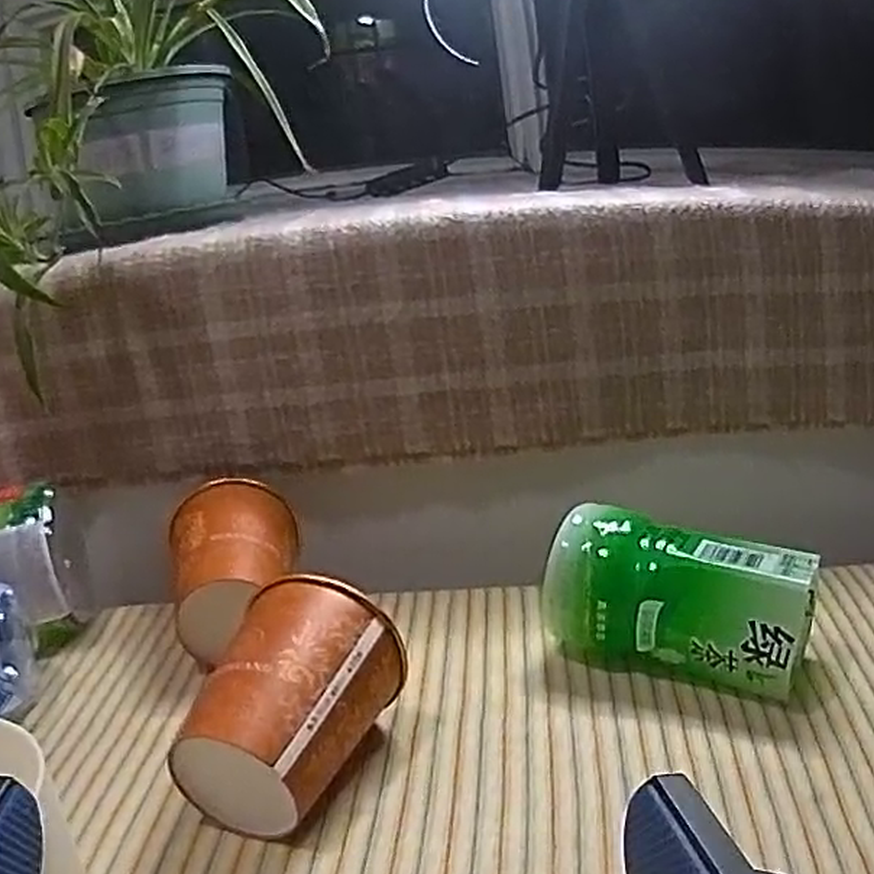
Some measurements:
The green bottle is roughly 0.060 m across.
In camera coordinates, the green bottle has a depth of 0.356 m.
